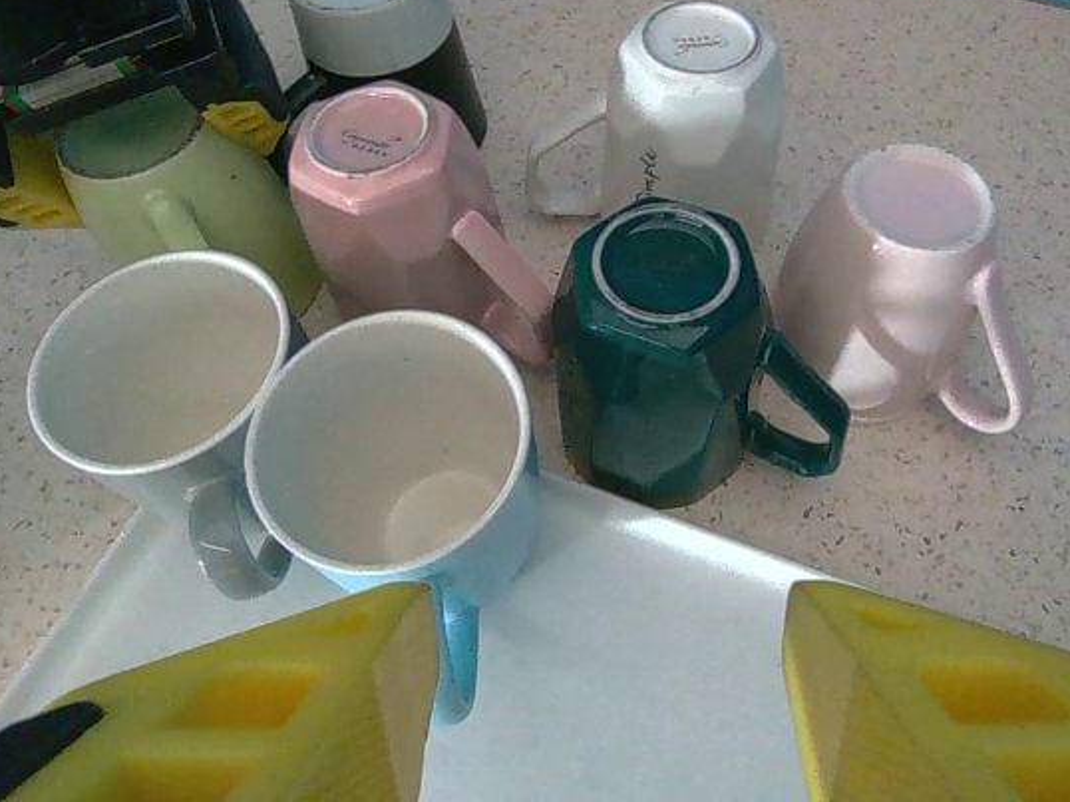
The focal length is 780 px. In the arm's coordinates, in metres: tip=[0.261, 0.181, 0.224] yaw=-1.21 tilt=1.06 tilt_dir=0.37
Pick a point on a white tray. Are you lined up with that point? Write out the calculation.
White tray: at (655, 643)
Spot straight below the gripper: (619, 775)
Offset right in the image ~ 0.014 m
Offset up in the image ~ 0.044 m
Image right, in the arm's axes = (cos(yaw), sin(yaw)) = (cos(-1.21), sin(-1.21)) = (0.353, -0.936)
Image up, in the arm's axes = (-sin(yaw), cos(yaw)) = (0.936, 0.353)
Move = offset right * image right + offset up * image up = 0.014 * (0.353, -0.936) + 0.044 * (0.936, 0.353) = (0.046, 0.002) m
Target = tip + move = (0.261, 0.181) + (0.046, 0.002) = (0.307, 0.183) m
Distance to move = sqrt(0.046**2 + 0.002**2) = 0.046 m
Lined up (within 0.02 m)? 0.046 >= 0.02, so no
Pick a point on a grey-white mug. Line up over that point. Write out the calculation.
Grey-white mug: at (158, 365)
Spot straight below the gripper: (619, 775)
Offset right in the image ~ -0.160 m
Offset up in the image ~ 0.121 m
Image right, in the arm's axes = (cos(yaw), sin(yaw)) = (cos(-1.21), sin(-1.21)) = (0.353, -0.936)
Image up, in the arm's axes = (-sin(yaw), cos(yaw)) = (0.936, 0.353)
Move = offset right * image right + offset up * image up = -0.160 * (0.353, -0.936) + 0.121 * (0.936, 0.353) = (0.057, 0.192) m
Target = tip + move = (0.261, 0.181) + (0.057, 0.192) = (0.318, 0.373) m
Distance to move = sqrt(0.057**2 + 0.192**2) = 0.200 m
Already lined up (within 0.02 m)? 0.200 >= 0.02, so no
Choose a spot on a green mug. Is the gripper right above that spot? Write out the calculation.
Green mug: at (178, 198)
Spot straight below the gripper: (619, 775)
Offset right in the image ~ -0.163 m
Offset up in the image ~ 0.185 m
Image right, in the arm's axes = (cos(yaw), sin(yaw)) = (cos(-1.21), sin(-1.21)) = (0.353, -0.936)
Image up, in the arm's axes = (-sin(yaw), cos(yaw)) = (0.936, 0.353)
Move = offset right * image right + offset up * image up = -0.163 * (0.353, -0.936) + 0.185 * (0.936, 0.353) = (0.116, 0.218) m
Target = tip + move = (0.261, 0.181) + (0.116, 0.218) = (0.377, 0.399) m
Distance to move = sqrt(0.116**2 + 0.218**2) = 0.247 m
Lined up (within 0.02 m)? 0.247 >= 0.02, so no
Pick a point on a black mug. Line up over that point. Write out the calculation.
Black mug: at (366, 16)
Spot straight below the gripper: (619, 775)
Offset right in the image ~ -0.105 m
Offset up in the image ~ 0.283 m
Image right, in the arm's axes = (cos(yaw), sin(yaw)) = (cos(-1.21), sin(-1.21)) = (0.353, -0.936)
Image up, in the arm's axes = (-sin(yaw), cos(yaw)) = (0.936, 0.353)
Move = offset right * image right + offset up * image up = -0.105 * (0.353, -0.936) + 0.283 * (0.936, 0.353) = (0.228, 0.198) m
Target = tip + move = (0.261, 0.181) + (0.228, 0.198) = (0.489, 0.379) m
Distance to move = sqrt(0.228**2 + 0.198**2) = 0.302 m
Already lined up (within 0.02 m)? 0.302 >= 0.02, so no
